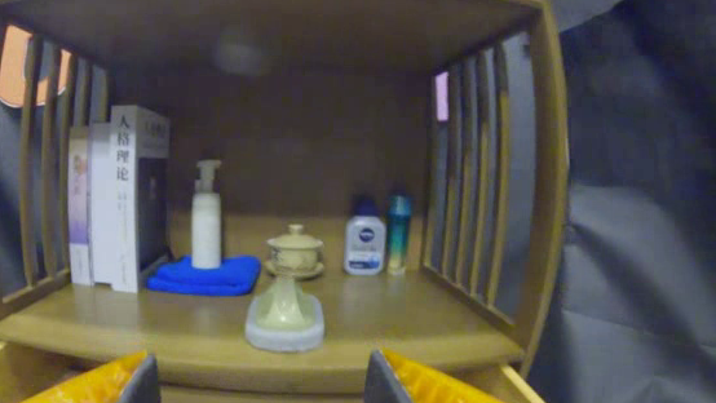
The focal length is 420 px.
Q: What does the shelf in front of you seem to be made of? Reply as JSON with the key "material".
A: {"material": "wood"}
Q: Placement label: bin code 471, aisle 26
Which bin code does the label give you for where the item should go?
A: Bin code 471
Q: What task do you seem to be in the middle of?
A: I seem to be arranging or picking up items on a wooden shelf.
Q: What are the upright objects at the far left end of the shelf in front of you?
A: Books
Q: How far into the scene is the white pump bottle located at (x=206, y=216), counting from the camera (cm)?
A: 59.8 centimetres
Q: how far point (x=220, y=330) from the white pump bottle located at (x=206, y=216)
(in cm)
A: 25.4 centimetres
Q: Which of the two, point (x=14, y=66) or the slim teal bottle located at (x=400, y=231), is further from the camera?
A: point (x=14, y=66)
